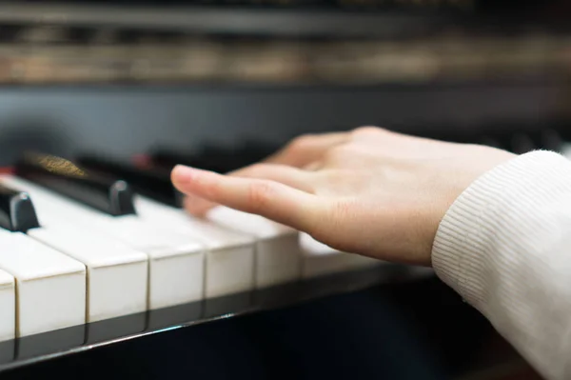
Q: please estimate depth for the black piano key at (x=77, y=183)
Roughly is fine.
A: about 0.41 metres
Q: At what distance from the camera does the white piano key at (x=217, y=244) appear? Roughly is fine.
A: about 0.36 metres
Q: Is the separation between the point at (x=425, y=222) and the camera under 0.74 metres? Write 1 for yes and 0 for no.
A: 1
